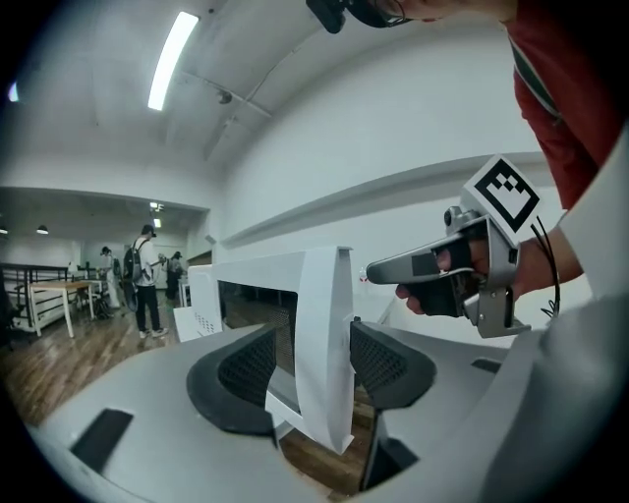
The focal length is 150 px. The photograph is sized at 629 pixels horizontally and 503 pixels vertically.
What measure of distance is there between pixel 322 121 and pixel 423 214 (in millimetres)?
1144

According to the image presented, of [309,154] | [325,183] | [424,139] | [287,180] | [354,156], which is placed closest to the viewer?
[424,139]

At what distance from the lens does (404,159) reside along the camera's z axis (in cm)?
70.3

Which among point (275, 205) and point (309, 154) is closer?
point (309, 154)

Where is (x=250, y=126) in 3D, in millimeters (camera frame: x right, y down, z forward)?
(-987, -1862, 1723)

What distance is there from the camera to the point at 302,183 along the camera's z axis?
118.2 cm

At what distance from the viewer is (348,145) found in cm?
92.5

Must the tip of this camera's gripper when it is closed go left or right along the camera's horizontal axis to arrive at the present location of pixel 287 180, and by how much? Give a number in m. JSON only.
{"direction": "left", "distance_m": 0.278}

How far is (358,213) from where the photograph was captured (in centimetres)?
104.7

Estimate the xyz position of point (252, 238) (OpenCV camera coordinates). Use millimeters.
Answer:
(-885, -172, 1948)

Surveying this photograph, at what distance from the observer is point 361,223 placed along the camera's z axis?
3.379 ft

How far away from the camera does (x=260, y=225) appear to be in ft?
5.413

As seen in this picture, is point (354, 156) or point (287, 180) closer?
point (354, 156)

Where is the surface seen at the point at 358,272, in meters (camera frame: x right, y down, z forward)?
(0.297, 0.156, 1.026)

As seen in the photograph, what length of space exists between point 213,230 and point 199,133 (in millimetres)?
1727

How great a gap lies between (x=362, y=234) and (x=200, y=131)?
9.640 ft

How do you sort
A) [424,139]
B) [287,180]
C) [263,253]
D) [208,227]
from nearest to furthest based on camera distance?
[424,139], [287,180], [263,253], [208,227]

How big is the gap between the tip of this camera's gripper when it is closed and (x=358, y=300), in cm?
87.5

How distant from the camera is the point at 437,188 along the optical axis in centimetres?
71.8

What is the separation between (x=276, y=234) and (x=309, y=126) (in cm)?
116.0

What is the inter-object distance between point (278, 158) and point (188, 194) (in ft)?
6.341

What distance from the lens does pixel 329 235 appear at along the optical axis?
1.190 m

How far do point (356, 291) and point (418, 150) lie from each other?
0.982 metres

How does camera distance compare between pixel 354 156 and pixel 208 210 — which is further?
pixel 208 210

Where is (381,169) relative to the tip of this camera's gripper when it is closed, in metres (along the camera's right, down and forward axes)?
(0.386, -0.543, 0.677)

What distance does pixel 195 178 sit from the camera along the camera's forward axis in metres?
2.102

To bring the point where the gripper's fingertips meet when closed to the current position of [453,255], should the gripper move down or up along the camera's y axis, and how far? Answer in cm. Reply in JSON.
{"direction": "up", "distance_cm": 4.9}
